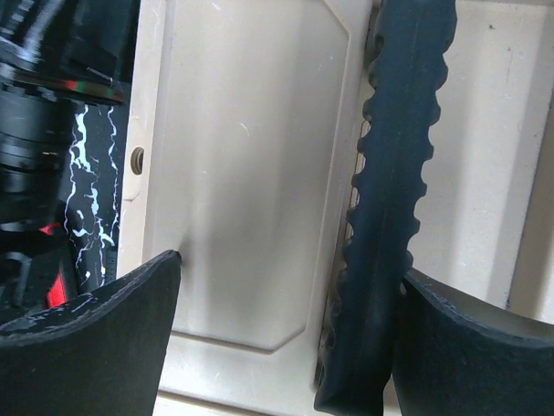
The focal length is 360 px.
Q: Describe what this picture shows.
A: A close-up view shows two dark gripper fingers around a long, dark strip with scalloped edges on a pale beige plastic surface, with blurry black equipment at the left.
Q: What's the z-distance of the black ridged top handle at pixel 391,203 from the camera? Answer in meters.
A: 0.103
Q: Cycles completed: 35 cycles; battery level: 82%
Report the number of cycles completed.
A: 35 cycles have been completed.
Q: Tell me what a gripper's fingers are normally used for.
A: They are normally used for grasping and holding objects.
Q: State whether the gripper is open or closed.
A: The gripper is open, with its two fingers spread apart.
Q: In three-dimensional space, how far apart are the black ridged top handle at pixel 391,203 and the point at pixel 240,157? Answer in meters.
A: 0.067
